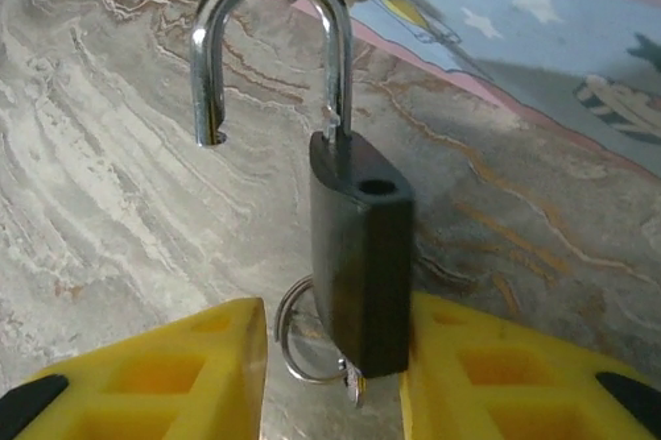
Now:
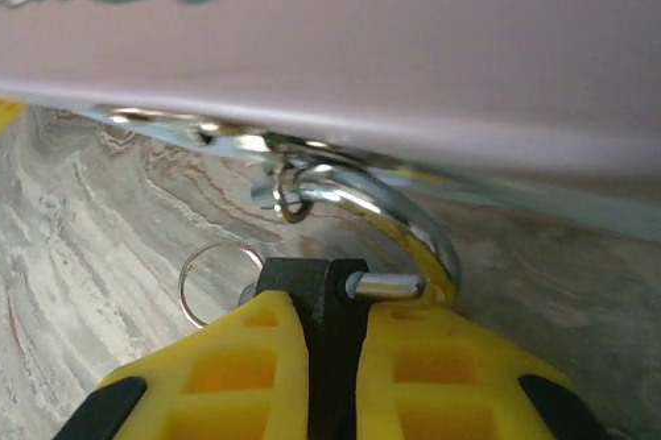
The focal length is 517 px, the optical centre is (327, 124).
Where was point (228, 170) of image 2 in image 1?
[251, 38]
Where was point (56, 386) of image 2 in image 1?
[34, 239]
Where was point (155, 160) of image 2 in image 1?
[168, 27]
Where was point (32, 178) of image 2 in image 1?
[20, 42]
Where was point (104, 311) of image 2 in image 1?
[97, 169]
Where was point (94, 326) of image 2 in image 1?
[83, 182]
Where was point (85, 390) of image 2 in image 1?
[67, 242]
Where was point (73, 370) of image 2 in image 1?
[55, 224]
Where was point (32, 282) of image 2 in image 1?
[12, 142]
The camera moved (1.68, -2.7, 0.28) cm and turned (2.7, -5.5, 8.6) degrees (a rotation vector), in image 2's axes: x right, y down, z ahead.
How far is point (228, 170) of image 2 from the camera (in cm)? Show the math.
Match in image 1: (251, 38)
Lens distortion: small
With the camera's turn undone = (251, 38) rotated by (-2.7, 5.5, -8.6) degrees = (291, 72)
Shift in y = 72 - 170 = -98 px
Pixels from centre = 72 - 124 = -52 px
Depth = (focal length * move down - pixels from centre * move ahead) / shift = (517 * (-2.7) - (-52) * 0.28) / (-98) = (-1395.9 - (-14.56)) / (-98) = -1381.34 / (-98) = 14.1 cm
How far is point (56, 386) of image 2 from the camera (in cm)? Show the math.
Match in image 1: (34, 239)
Lens distortion: small
With the camera's turn undone = (34, 239) rotated by (-2.7, 5.5, -8.6) degrees = (114, 297)
Shift in y = 297 - 386 = -89 px
Pixels from centre = 297 - 124 = 173 px
Depth = (focal length * move down - pixels from centre * move ahead) / shift = (517 * (-2.7) - 173 * 0.28) / (-89) = (-1395.9 - 48.44) / (-89) = -1444.34 / (-89) = 16.2 cm
